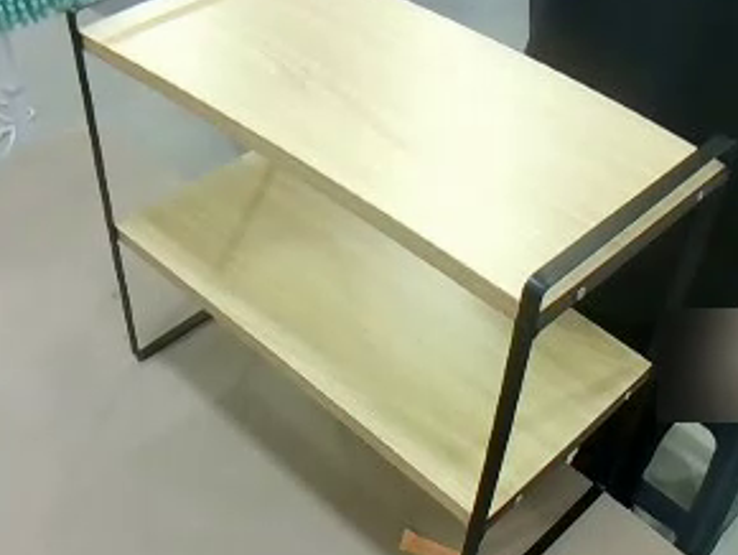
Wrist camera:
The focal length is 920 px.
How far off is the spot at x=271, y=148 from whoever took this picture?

about 52.6 centimeters

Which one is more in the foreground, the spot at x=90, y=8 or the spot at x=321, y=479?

the spot at x=90, y=8

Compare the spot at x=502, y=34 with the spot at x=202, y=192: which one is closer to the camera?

the spot at x=202, y=192

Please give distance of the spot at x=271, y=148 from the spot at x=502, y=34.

about 289.5 centimeters

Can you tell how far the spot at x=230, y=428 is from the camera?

about 79.6 centimeters

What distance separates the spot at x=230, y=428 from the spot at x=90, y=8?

about 37.9 centimeters

